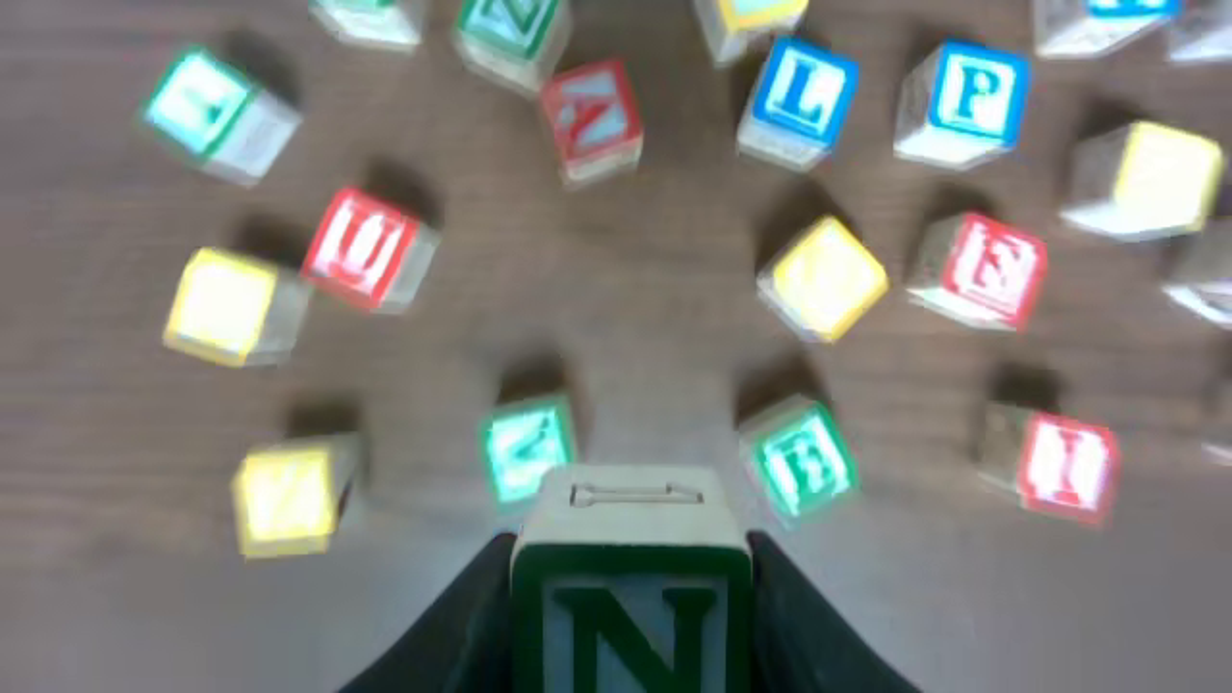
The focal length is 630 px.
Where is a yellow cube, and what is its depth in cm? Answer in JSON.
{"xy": [822, 282], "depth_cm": 21.6}
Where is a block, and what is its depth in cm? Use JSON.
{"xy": [630, 574], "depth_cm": 7.3}
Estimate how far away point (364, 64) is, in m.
0.24
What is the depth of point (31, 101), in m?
0.24
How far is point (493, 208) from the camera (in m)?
0.24
